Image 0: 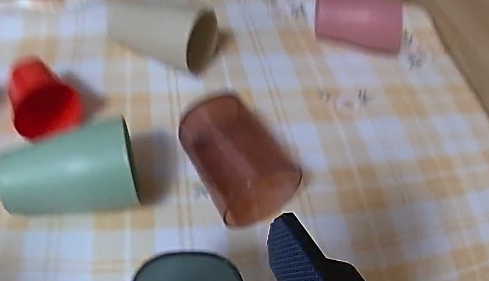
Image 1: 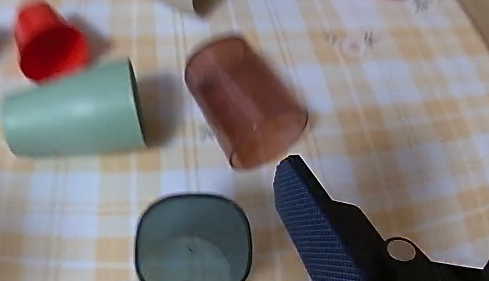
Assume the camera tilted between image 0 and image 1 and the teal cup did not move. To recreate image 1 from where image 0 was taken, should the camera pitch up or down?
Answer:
down
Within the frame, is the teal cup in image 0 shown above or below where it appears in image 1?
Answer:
below
